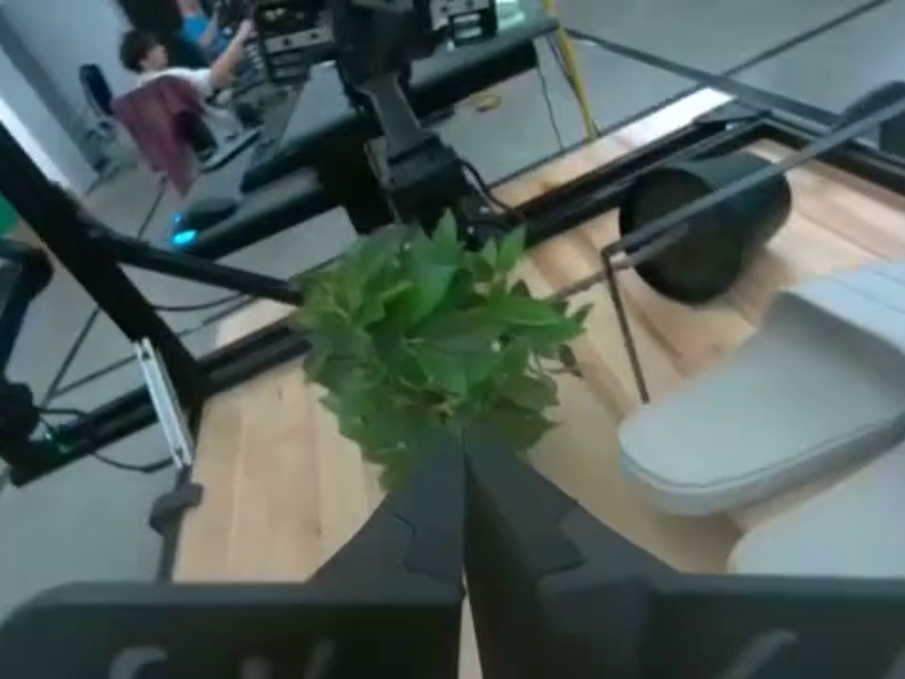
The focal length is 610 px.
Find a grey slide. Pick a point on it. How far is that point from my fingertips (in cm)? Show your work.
Where the fingertips would meet: at (463, 449), depth ≈ 10.9 cm
Grey slide: at (806, 404), depth ≈ 33.9 cm
Forward = object depth − fingertip depth = 33.9 − 10.9 = 23.0 cm
Right of the fingertips ≈ 21.5 cm
Down from the fingertips ≈ 1.5 cm
Distance = √(forward² + right² + down²) = √(23.0² + 21.5² + 1.5²) = 31.5 cm
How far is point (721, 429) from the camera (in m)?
0.347
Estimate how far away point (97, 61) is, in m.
4.927
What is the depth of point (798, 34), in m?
2.725
